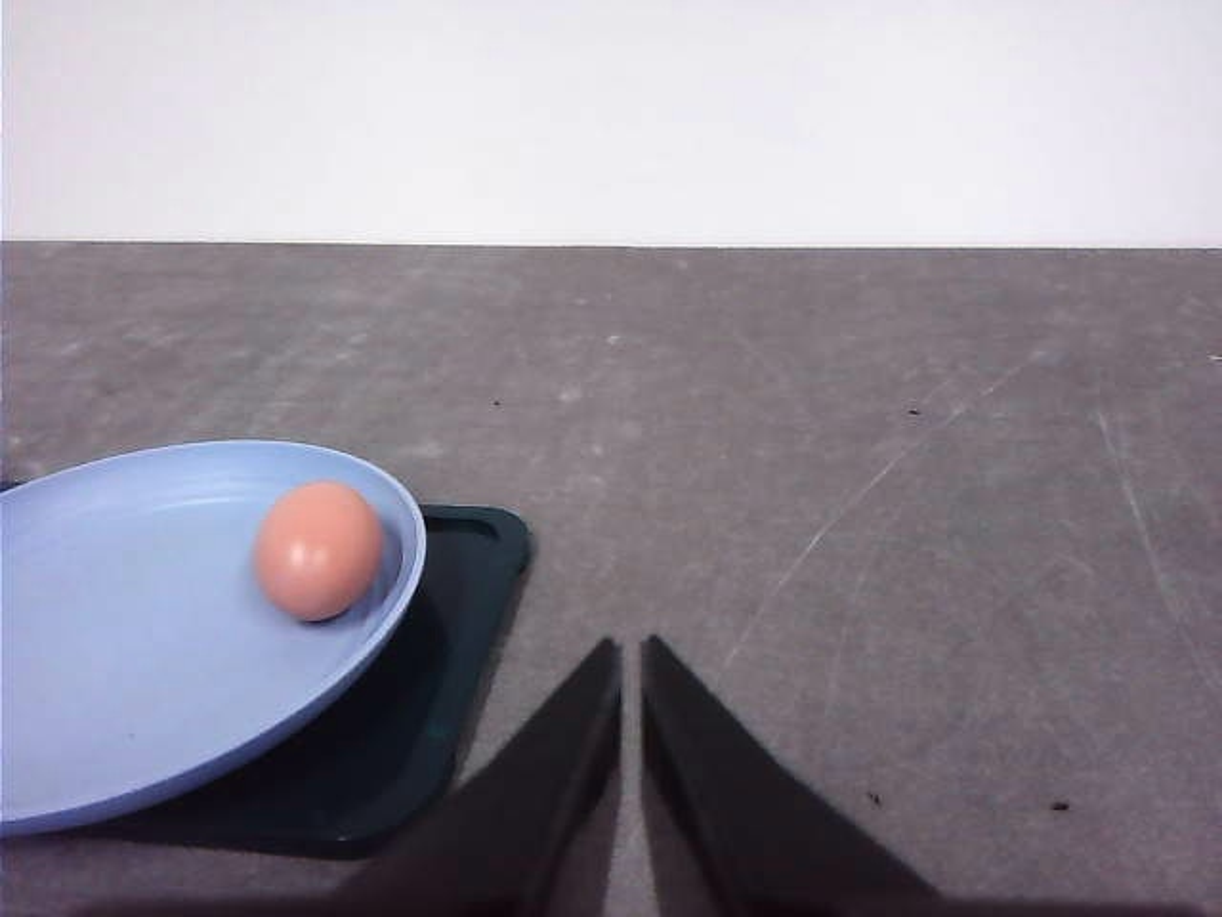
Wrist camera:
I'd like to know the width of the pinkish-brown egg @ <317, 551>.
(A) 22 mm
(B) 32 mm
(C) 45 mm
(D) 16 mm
C

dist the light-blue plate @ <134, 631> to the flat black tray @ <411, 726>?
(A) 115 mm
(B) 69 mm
A

